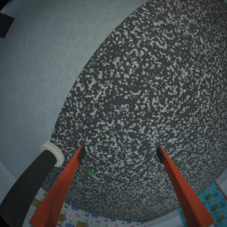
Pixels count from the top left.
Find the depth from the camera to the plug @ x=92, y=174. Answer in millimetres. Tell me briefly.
268 mm from the camera.
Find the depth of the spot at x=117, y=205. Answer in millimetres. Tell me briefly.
346 mm from the camera.
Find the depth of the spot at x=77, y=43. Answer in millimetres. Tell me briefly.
740 mm from the camera.
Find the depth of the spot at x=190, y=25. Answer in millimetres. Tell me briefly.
134 mm from the camera.
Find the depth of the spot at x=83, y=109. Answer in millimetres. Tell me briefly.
224 mm from the camera.
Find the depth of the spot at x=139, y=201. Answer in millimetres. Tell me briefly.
326 mm from the camera.
